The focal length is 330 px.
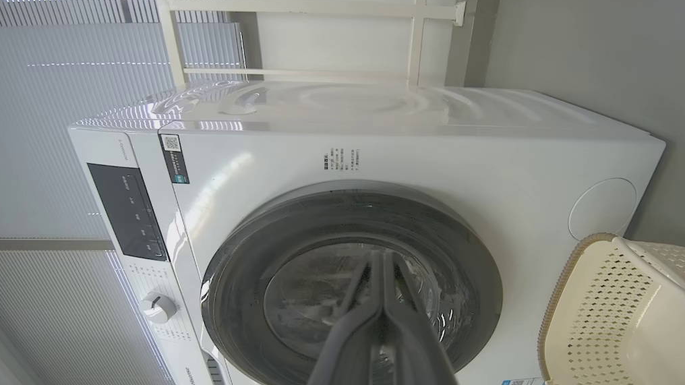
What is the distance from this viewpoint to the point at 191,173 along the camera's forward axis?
460 mm

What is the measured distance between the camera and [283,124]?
18.31 inches

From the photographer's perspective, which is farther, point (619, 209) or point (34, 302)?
point (34, 302)

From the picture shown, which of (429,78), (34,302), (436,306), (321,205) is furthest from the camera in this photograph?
(34,302)

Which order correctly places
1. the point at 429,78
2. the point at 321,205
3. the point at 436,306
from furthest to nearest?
the point at 429,78 → the point at 436,306 → the point at 321,205

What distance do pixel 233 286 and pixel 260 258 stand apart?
0.06 m

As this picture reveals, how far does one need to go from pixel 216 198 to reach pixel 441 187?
1.037ft

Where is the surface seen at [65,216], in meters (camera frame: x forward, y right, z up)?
(1.686, -1.366, -0.118)

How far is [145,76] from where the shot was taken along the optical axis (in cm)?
145.3

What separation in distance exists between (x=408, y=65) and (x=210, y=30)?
2.610 feet

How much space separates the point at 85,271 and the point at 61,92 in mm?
897

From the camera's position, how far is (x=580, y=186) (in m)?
0.45

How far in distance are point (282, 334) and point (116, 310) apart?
5.857ft

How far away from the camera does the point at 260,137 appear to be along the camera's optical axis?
1.443 feet

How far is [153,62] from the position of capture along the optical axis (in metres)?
1.43

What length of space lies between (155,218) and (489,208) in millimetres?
487

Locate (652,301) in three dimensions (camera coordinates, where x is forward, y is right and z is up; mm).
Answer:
(437, 479, -164)

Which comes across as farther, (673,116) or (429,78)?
(429,78)

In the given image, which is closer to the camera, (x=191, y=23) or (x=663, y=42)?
(x=663, y=42)

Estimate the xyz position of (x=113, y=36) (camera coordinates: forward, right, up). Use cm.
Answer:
(140.1, -89.1, 60.4)

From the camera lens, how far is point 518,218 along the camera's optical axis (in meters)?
0.47

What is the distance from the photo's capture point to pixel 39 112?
1.51 metres

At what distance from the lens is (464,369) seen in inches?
24.44
